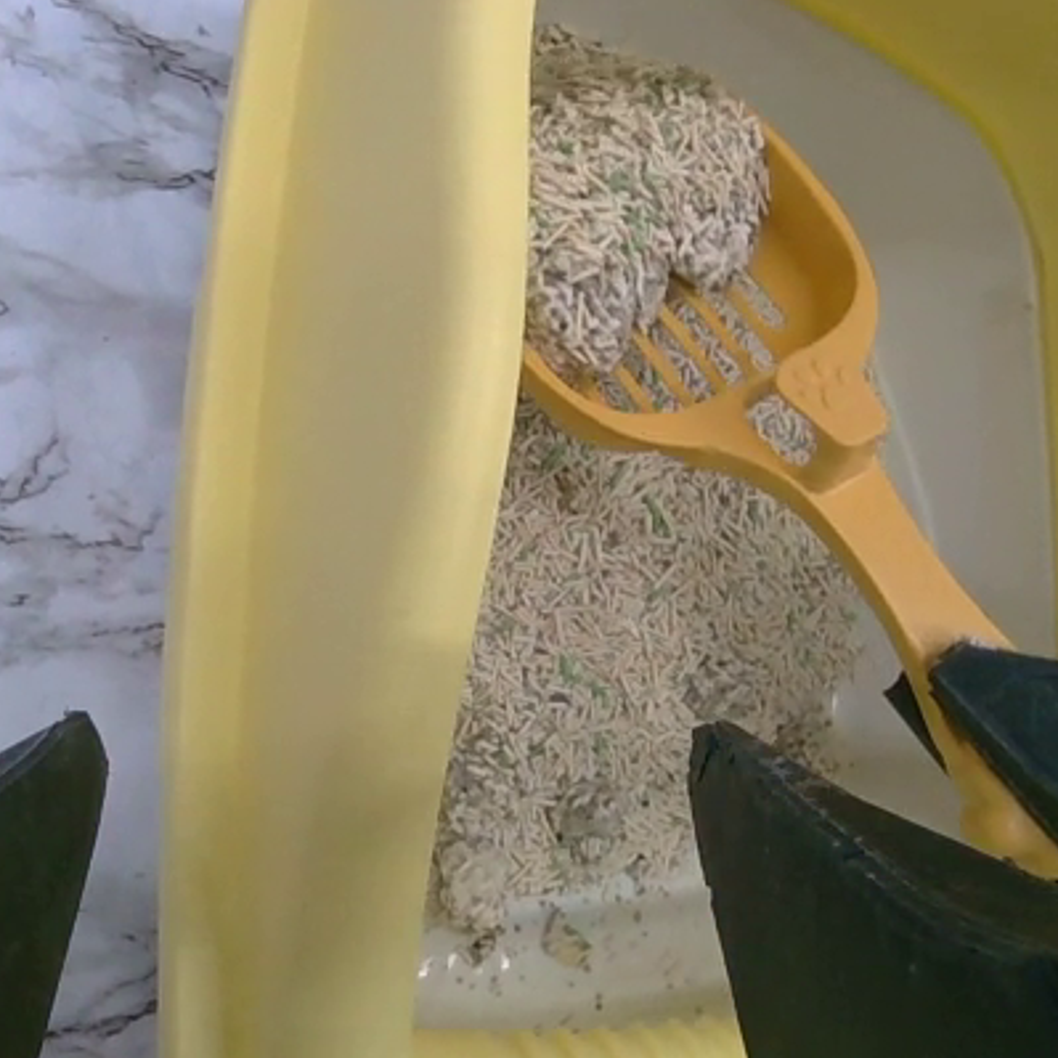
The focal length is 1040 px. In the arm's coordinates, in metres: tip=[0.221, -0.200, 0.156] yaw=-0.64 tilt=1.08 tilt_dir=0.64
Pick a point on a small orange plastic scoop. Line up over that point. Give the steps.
Small orange plastic scoop: at (743, 380)
Where the gripper would land: (298, 749)
Gap right in the image ~ 0.121 m
Gap up in the image ~ 0.092 m
Image right, in the arm's axes = (cos(yaw), sin(yaw)) = (cos(-0.64), sin(-0.64)) = (0.802, -0.597)
Image up, in the arm's axes = (-sin(yaw), cos(yaw)) = (0.597, 0.802)
Move = gap right * image right + gap up * image up = 0.121 * (0.802, -0.597) + 0.092 * (0.597, 0.802) = (0.152, 0.002) m
Target = tip + move = (0.221, -0.200) + (0.152, 0.002) = (0.373, -0.198) m
Distance to move = sqrt(0.152**2 + 0.002**2) = 0.152 m
Already lined up (within 0.02 m)? 0.152 >= 0.02, so no
